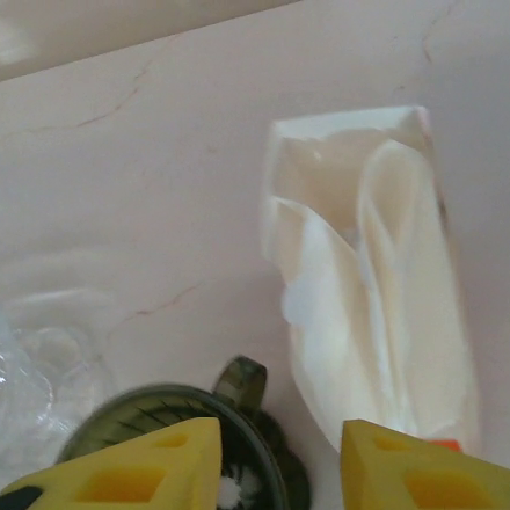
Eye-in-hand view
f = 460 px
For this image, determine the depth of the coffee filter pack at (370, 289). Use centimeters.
15.5
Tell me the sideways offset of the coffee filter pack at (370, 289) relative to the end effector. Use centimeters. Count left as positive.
-3.0
